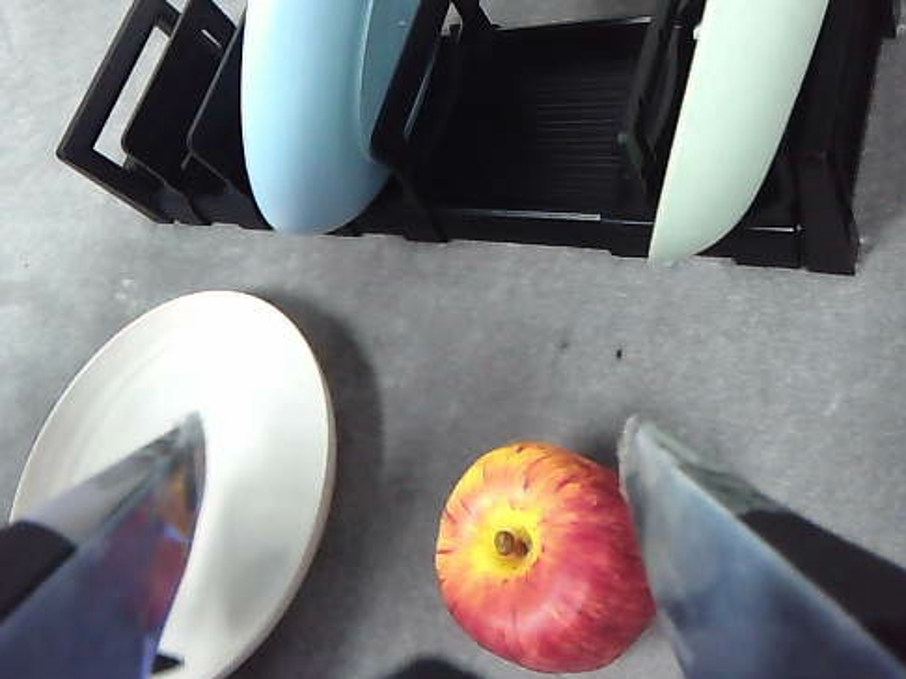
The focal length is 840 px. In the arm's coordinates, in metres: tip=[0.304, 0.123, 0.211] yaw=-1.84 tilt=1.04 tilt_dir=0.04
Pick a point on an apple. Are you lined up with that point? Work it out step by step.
Apple: pixel (543, 553)
Spot straight below the gripper: (686, 661)
Error right in the picture ≈ -0.025 m
Error up in the picture ≈ 0.021 m
Picture right, in the arm's axes = (cos(yaw), sin(yaw)) = (cos(-1.84), sin(-1.84)) = (-0.266, -0.964)
Picture up, in the arm's axes = (-sin(yaw), cos(yaw)) = (0.964, -0.266)
Move = error right × picture right + error up × picture up = -0.025 × (-0.266, -0.964) + 0.021 × (0.964, -0.266) = (0.027, 0.019) m
Goal = tip + move = (0.304, 0.123) + (0.027, 0.019) = (0.331, 0.142) m
Distance to move = √(0.027² + 0.019²) = 0.033 m
Lined up (within 0.02 m)? 0.033 ≥ 0.02, so no
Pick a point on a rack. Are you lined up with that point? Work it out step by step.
Rack: pixel (552, 116)
Spot straight below the gripper: (686, 661)
Error right in the picture ≈ -0.018 m
Error up in the picture ≈ 0.239 m
Picture right, in the arm's axes = (cos(yaw), sin(yaw)) = (cos(-1.84), sin(-1.84)) = (-0.266, -0.964)
Picture up, in the arm's axes = (-sin(yaw), cos(yaw)) = (0.964, -0.266)
Move = error right × picture right + error up × picture up = -0.018 × (-0.266, -0.964) + 0.239 × (0.964, -0.266) = (0.235, -0.046) m
Goal = tip + move = (0.304, 0.123) + (0.235, -0.046) = (0.539, 0.077) m
Distance to move = √(0.235² + (-0.046)²) = 0.239 m
Lined up (within 0.02 m)? 0.239 ≥ 0.02, so no
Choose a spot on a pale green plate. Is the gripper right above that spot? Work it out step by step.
Pale green plate: pixel (767, 23)
Spot straight below the gripper: (686, 661)
Error right in the picture ≈ 0.070 m
Error up in the picture ≈ 0.104 m
Picture right, in the arm's axes = (cos(yaw), sin(yaw)) = (cos(-1.84), sin(-1.84)) = (-0.266, -0.964)
Picture up, in the arm's axes = (-sin(yaw), cos(yaw)) = (0.964, -0.266)
Move = error right × picture right + error up × picture up = 0.070 × (-0.266, -0.964) + 0.104 × (0.964, -0.266) = (0.082, -0.095) m
Goal = tip + move = (0.304, 0.123) + (0.082, -0.095) = (0.386, 0.028) m
Distance to move = √(0.082² + (-0.095)²) = 0.125 m
Lined up (within 0.02 m)? 0.125 ≥ 0.02, so no
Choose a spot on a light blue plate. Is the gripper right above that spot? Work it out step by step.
Light blue plate: pixel (349, 23)
Spot straight below the gripper: (686, 661)
Error right in the picture ≈ -0.050 m
Error up in the picture ≈ 0.179 m
Picture right, in the arm's axes = (cos(yaw), sin(yaw)) = (cos(-1.84), sin(-1.84)) = (-0.266, -0.964)
Picture up, in the arm's axes = (-sin(yaw), cos(yaw)) = (0.964, -0.266)
Move = error right × picture right + error up × picture up = -0.050 × (-0.266, -0.964) + 0.179 × (0.964, -0.266) = (0.186, 0.001) m
Goal = tip + move = (0.304, 0.123) + (0.186, 0.001) = (0.490, 0.124) m
Distance to move = √(0.186² + 0.001²) = 0.186 m
Lined up (within 0.02 m)? 0.186 ≥ 0.02, so no
